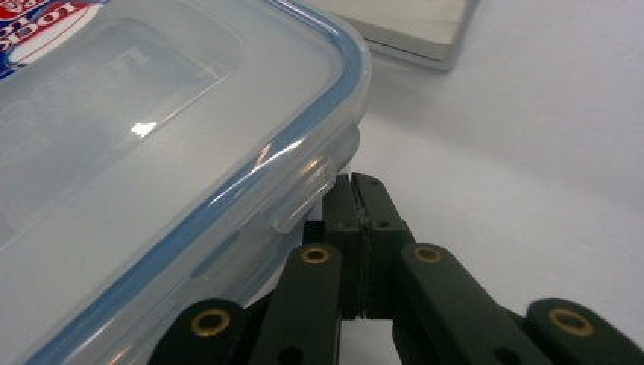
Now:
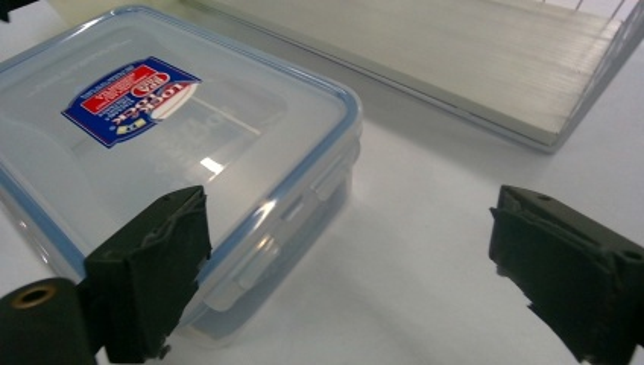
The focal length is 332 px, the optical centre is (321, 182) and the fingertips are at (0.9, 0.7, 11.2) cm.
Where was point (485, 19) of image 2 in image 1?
out of view
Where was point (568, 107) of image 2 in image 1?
[457, 8]
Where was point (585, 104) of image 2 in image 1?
[472, 3]
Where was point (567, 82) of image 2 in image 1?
out of view
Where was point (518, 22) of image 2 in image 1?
out of view
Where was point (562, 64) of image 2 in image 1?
out of view
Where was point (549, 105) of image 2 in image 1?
[436, 10]
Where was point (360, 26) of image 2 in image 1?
out of view
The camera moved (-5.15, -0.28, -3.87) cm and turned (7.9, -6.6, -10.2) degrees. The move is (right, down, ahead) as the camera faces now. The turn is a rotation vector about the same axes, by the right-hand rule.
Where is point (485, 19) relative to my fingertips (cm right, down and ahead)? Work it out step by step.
Same point in image 1: out of view, so can't triangulate
Depth ≈ 27.1 cm
Right of the camera ≈ 13.5 cm
Down from the camera ≈ -13.5 cm
From the fingertips = (right, down, depth) - fingertips = (13.5, -13.5, 27.1) - (0.9, 0.7, 11.2) = (12.6, -14.2, 15.9) cm
Would closing now pinch that exact spot? no
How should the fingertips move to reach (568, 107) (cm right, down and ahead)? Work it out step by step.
Same point in image 1: (457, 8)
Lens distortion: small
Corrected for the turn = (457, 8) rotated by (-7.9, 6.6, 10.2) degrees = (520, 84)
Shift in x = 520 - 568 = -48 px
Pixels from centre = 520 - 321 = 199 px
Depth = (focal length · move right - pixels from centre · move ahead) / shift = (332 · (-5.15) - 199 · (-3.87)) / (-48) = (-1709.8 - (-770.13)) / (-48) = -939.67 / (-48) = 19.6 cm
Right of the camera ≈ 14.8 cm
Down from the camera ≈ -4.5 cm
From the fingertips = (right, down, depth) - fingertips = (14.8, -4.5, 19.6) - (0.9, 0.7, 11.2) = (13.9, -5.2, 8.4) cm
Would closing now pinch that exact spot? no
